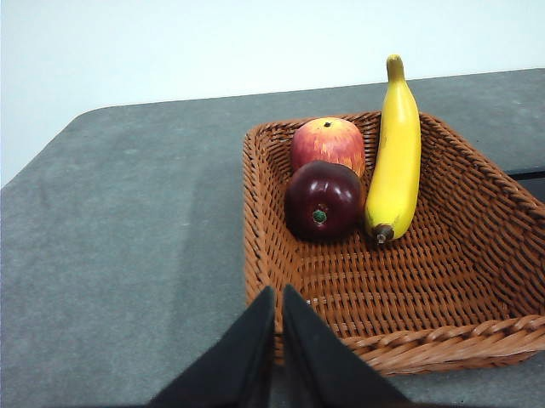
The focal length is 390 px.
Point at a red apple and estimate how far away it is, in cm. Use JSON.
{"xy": [328, 139], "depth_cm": 33.3}
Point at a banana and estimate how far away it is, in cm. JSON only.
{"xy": [390, 204], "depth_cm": 28.7}
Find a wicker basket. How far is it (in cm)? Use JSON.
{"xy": [449, 297], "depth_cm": 26.0}
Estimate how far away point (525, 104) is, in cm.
57.5
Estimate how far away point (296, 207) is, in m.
0.294
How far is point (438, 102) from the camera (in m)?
0.601
